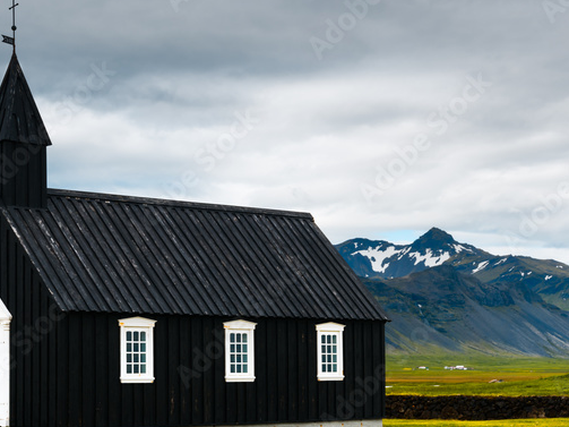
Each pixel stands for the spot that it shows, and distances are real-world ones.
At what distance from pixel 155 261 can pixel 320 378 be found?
7603 mm

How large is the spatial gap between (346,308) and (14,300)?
12736 mm

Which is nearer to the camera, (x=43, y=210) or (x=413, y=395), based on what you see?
(x=43, y=210)

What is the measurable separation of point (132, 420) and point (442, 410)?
1073 inches

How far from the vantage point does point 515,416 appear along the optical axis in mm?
55606

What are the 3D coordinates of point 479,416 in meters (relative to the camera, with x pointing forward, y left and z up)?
(56.54, -10.16, -10.56)

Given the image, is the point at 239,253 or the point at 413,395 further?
the point at 413,395

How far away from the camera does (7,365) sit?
34376mm

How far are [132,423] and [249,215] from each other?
38.7 ft

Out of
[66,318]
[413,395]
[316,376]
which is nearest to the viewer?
[66,318]

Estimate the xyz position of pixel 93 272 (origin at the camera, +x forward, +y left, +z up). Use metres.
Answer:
(34.95, 6.17, -1.90)

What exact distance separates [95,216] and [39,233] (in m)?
3.01

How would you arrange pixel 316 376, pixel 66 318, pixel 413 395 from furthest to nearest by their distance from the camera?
pixel 413 395 > pixel 316 376 > pixel 66 318

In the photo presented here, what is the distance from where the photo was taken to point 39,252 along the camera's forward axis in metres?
34.4

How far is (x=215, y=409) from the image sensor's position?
3640 centimetres

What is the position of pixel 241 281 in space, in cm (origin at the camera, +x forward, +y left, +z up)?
(3883, 154, -244)

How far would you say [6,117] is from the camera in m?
36.6

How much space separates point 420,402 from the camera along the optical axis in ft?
195

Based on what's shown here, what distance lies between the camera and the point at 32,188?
36.6 metres

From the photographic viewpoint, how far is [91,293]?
3398 cm

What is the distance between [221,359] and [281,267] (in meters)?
5.54

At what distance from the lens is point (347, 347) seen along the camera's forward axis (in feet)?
134
